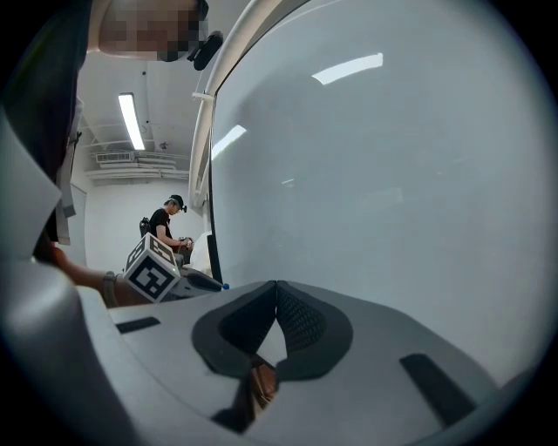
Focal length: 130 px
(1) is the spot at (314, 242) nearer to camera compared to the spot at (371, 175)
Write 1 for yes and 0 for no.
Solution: 0
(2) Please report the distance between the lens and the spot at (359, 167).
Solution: 103mm
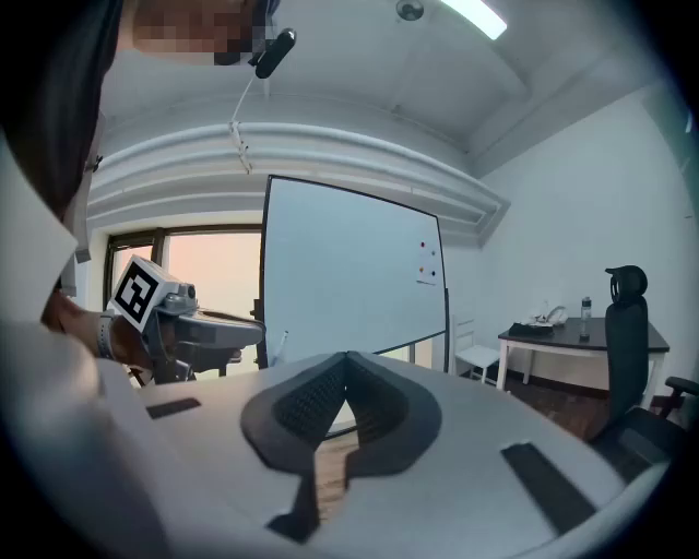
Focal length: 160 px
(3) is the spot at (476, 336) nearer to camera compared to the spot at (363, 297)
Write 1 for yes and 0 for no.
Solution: 0
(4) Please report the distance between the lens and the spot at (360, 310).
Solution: 814mm
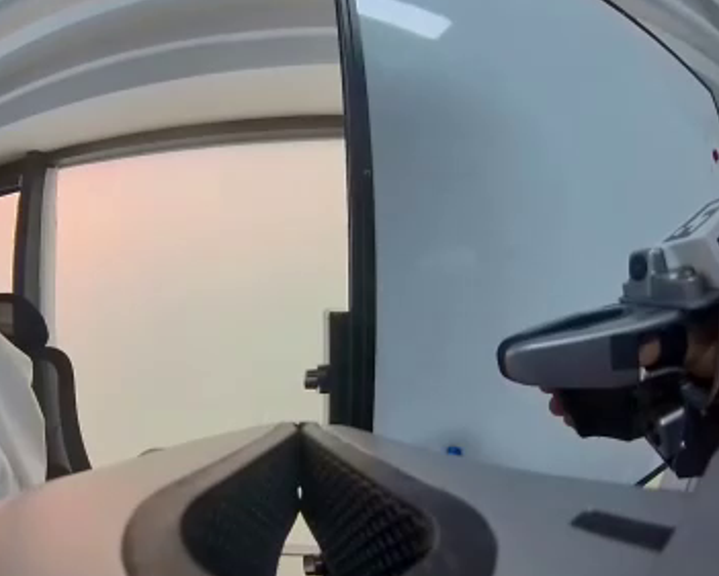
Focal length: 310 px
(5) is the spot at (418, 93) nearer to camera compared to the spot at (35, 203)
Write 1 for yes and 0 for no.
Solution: 1
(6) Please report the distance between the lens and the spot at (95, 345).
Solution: 937mm
